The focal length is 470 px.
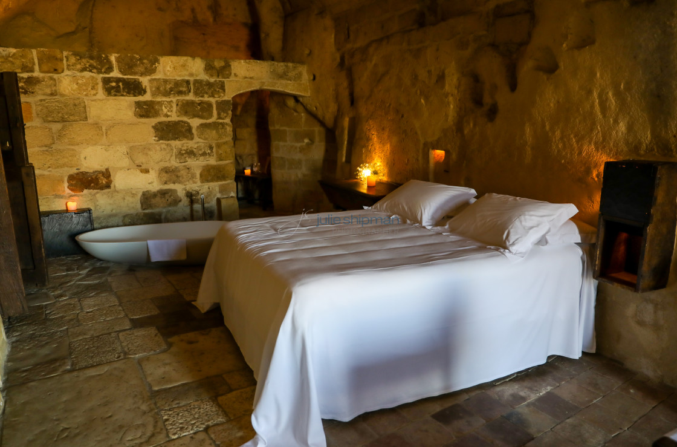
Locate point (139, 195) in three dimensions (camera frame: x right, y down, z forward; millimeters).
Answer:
(-2016, -288, 4773)

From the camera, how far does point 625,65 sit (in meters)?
2.46

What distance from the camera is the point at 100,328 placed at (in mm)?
2898

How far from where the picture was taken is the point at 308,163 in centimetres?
618

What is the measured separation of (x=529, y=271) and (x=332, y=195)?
9.75 ft

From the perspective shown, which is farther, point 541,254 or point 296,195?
point 296,195

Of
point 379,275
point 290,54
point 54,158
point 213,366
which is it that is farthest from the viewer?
point 290,54

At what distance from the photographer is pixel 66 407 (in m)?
2.10

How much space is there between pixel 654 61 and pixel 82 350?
11.0 ft

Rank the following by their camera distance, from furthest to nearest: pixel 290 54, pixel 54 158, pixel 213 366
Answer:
1. pixel 290 54
2. pixel 54 158
3. pixel 213 366

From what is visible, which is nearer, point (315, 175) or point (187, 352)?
point (187, 352)

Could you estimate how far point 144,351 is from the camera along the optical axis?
2.60 m

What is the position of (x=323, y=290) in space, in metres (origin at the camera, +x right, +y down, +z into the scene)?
(-0.06, 0.27, 1.88)

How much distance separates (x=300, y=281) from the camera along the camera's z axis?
191 cm

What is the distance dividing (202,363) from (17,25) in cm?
504

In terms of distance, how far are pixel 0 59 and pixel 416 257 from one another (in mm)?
3991

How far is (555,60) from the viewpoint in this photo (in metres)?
2.90

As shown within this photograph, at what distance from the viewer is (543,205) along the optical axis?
2.52 metres

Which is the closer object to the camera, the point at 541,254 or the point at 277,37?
the point at 541,254

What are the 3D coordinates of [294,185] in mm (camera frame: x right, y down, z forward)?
(-586, -509, 6281)

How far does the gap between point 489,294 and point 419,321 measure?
0.38m

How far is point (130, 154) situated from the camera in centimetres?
464

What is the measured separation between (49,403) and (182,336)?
0.78 m
